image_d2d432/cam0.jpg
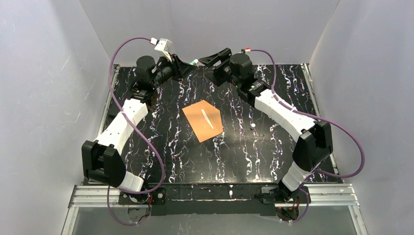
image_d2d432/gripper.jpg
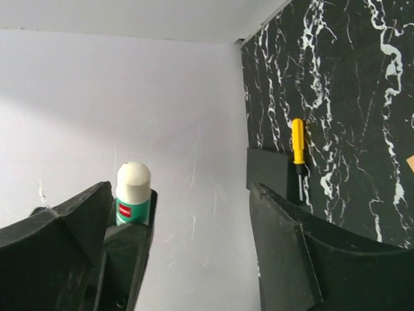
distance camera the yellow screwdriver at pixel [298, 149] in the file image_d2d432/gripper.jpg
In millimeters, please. 545
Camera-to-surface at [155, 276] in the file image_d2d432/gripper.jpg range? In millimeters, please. 692
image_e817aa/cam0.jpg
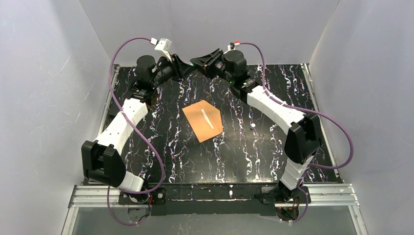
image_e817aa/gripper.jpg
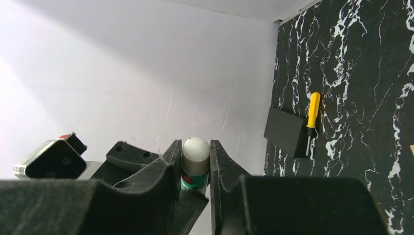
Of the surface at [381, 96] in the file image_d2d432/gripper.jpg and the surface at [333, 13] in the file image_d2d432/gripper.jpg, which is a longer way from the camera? surface at [333, 13] in the file image_d2d432/gripper.jpg
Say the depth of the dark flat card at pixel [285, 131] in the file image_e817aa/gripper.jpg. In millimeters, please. 563
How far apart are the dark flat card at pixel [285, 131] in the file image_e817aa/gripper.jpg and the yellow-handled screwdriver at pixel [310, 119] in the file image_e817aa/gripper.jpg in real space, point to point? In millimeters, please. 85
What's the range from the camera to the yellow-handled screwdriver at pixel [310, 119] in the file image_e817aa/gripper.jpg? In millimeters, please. 491
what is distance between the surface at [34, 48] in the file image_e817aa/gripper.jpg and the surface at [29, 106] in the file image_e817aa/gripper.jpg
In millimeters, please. 159
